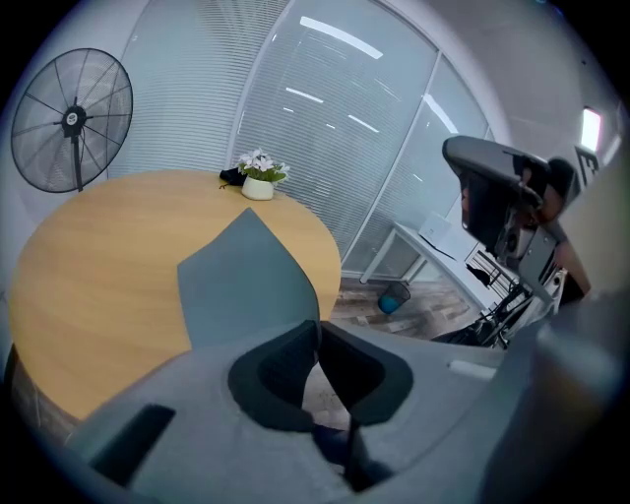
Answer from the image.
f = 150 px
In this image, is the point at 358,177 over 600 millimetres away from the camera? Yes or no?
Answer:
yes
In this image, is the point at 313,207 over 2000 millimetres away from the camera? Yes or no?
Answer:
no
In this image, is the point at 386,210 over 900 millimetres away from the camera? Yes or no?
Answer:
yes
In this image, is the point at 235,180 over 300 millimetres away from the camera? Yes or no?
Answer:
yes
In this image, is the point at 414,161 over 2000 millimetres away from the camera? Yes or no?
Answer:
no
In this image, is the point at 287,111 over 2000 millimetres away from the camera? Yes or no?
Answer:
no
